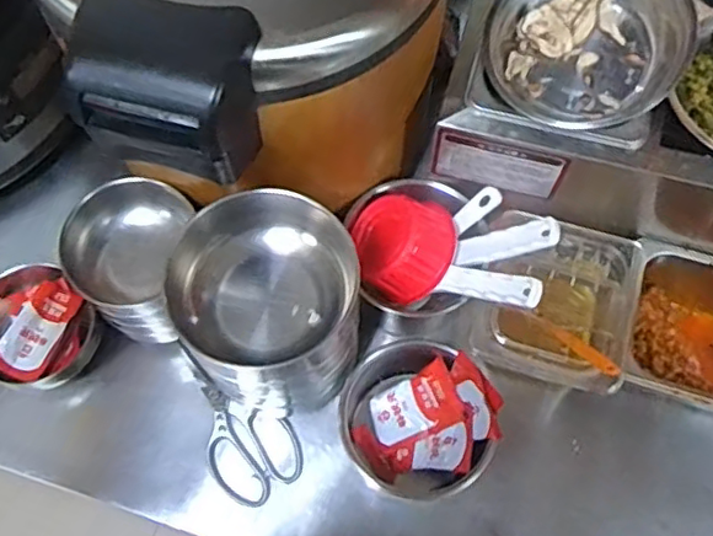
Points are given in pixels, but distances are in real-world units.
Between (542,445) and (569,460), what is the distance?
33 millimetres

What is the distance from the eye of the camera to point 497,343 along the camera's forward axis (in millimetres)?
718

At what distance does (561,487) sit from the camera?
2.446ft

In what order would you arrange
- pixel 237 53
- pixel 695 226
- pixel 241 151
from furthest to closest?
pixel 695 226, pixel 241 151, pixel 237 53

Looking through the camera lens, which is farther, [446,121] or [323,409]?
[323,409]

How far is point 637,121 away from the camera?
2.131ft

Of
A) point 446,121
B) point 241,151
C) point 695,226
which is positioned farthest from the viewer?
point 695,226

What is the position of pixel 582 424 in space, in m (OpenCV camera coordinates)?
(0.256, 0.178, 0.794)

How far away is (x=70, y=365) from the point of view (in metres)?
0.758

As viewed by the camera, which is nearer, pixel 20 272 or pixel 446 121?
pixel 446 121

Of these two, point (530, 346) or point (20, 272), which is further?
point (20, 272)

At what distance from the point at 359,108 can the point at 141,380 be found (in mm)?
402

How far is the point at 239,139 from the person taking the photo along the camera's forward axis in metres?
0.553

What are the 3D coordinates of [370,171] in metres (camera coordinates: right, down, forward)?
(0.015, -0.104, 0.752)

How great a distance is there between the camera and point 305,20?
0.539 meters

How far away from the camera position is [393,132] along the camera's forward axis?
74.1 cm

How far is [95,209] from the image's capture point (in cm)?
71.6

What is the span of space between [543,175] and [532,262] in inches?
3.68

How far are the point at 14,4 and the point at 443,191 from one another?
468mm

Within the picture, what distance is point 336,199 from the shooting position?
0.746 meters

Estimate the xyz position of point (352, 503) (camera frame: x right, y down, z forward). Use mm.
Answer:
(-5, 254, 756)

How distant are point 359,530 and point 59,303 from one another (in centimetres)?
41.9

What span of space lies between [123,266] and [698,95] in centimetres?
60.6
